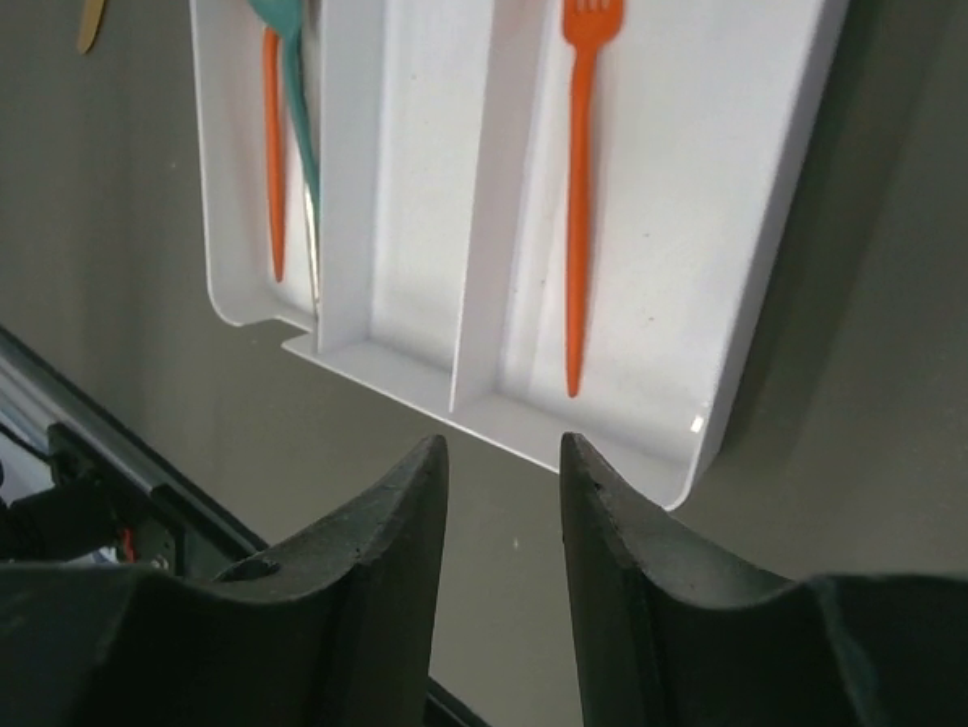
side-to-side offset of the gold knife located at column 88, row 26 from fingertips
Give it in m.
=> 0.267 meters to the left
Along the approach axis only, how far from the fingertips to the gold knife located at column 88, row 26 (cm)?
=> 33.7 centimeters
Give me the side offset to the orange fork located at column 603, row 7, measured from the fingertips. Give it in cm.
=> 3.3 centimeters to the right
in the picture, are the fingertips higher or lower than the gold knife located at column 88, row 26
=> lower
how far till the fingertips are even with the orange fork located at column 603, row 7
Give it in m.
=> 0.149 meters
